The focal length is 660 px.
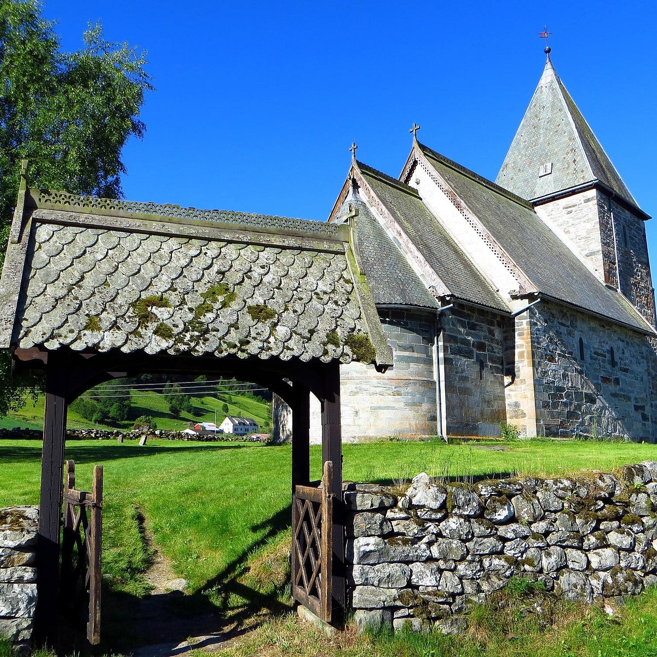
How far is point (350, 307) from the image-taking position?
7355 millimetres

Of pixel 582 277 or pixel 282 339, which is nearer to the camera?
pixel 282 339

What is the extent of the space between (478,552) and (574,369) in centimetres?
1733

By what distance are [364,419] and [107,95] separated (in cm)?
1336

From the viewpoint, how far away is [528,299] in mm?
21250

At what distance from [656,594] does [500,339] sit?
1403cm

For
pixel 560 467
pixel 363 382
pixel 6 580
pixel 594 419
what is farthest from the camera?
pixel 594 419

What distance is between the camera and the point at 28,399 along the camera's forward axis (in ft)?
224

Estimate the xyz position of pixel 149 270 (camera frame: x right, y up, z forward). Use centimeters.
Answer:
(-189, 62, 697)

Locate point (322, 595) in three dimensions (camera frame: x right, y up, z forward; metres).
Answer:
(-0.06, -2.57, 6.37)

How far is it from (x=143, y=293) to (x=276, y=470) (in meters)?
7.83

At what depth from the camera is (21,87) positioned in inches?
803

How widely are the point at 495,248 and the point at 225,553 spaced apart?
1596cm

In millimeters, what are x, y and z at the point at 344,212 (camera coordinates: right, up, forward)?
(523, 3881, 22125)

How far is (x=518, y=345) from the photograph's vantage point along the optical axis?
834 inches

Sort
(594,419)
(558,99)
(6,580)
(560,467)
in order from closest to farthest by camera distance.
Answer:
(6,580)
(560,467)
(594,419)
(558,99)

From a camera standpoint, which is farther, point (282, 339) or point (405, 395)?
point (405, 395)

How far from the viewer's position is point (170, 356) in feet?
21.5

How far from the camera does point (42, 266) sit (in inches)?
258

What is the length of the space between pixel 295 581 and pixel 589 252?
2597 centimetres

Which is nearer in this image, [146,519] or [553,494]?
[553,494]

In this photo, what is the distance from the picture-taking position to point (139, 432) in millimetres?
39469

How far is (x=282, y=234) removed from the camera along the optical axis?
7918mm
